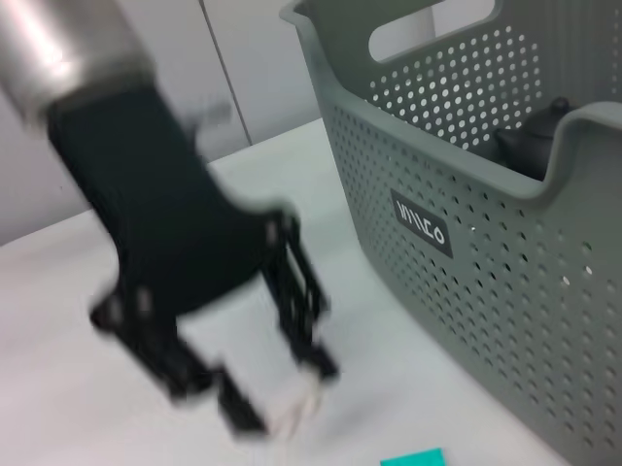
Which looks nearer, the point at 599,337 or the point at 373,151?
the point at 599,337

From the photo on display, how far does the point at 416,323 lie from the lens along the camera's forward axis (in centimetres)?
38.8

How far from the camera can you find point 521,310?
0.814ft

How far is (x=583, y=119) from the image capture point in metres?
0.161

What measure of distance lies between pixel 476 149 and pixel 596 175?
1.099 feet

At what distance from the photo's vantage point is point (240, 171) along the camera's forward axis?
665mm

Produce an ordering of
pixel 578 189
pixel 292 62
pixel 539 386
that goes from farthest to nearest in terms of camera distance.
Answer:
pixel 292 62 > pixel 539 386 > pixel 578 189

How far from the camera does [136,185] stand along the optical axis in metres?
0.237

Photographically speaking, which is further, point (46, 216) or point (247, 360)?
point (46, 216)

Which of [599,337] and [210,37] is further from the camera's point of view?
[210,37]

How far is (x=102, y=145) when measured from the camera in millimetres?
235

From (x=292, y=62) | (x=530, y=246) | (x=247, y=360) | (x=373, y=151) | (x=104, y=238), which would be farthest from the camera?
(x=292, y=62)

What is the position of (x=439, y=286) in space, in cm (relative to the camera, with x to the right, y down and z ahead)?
(6.5, 2.7, 31.3)

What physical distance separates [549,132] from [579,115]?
31.1 centimetres

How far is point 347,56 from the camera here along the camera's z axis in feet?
1.386

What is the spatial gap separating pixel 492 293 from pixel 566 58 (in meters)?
0.306

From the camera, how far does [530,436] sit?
300 mm

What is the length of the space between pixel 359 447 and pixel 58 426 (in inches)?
8.40

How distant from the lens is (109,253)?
588 mm

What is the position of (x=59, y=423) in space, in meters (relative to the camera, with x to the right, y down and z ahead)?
(-0.174, 0.127, 0.404)

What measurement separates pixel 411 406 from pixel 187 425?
0.141 m

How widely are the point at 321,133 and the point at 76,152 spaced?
0.479 metres

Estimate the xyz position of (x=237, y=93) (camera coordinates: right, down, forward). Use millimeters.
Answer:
(-96, -173, 713)
